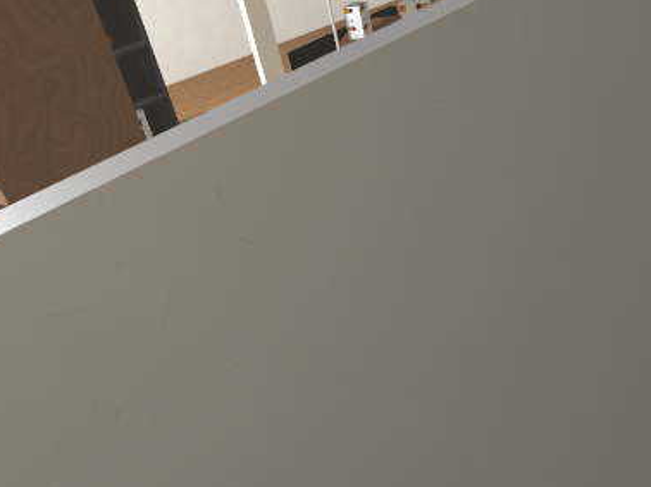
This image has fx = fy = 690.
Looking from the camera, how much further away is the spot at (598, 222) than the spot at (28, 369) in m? approximately 0.22 metres
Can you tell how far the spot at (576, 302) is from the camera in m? approximately 0.47 metres
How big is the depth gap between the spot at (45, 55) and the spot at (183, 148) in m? approximately 0.57 metres
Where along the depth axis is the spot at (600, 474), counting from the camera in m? approximately 0.58 metres
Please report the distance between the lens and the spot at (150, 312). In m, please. approximately 0.26 metres
